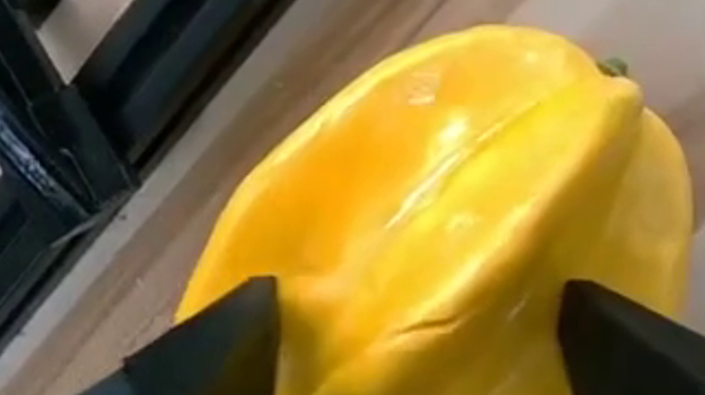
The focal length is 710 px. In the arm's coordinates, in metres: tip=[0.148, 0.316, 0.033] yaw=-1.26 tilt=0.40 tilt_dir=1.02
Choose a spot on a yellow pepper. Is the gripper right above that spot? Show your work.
Yellow pepper: pixel (455, 229)
Going straight down, the gripper lands at: (434, 314)
Gap right in the picture ≈ 0.004 m
Gap up in the picture ≈ 0.015 m
Picture right, in the arm's axes = (cos(yaw), sin(yaw)) = (cos(-1.26), sin(-1.26)) = (0.306, -0.952)
Picture up, in the arm's axes = (-sin(yaw), cos(yaw)) = (0.952, 0.306)
Move = gap right · picture right + gap up · picture up = 0.004 · (0.306, -0.952) + 0.015 · (0.952, 0.306) = (0.016, 0.001) m
Goal = tip + move = (0.148, 0.316) + (0.016, 0.001) = (0.164, 0.317) m
Distance to move = √(0.016² + 0.001²) = 0.016 m
Lined up (within 0.02 m)? 0.016 < 0.02, so yes
